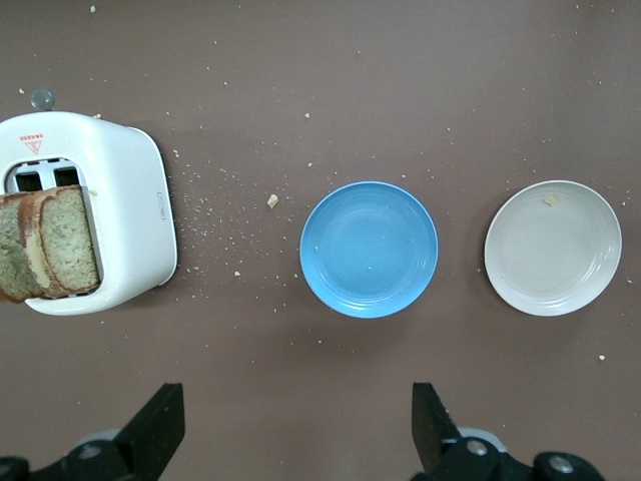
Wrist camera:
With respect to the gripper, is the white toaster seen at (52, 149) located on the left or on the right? left
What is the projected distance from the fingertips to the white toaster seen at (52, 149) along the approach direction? about 25.4 centimeters
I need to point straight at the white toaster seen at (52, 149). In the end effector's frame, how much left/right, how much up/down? left 27.6 centimeters / up 14.1 centimeters
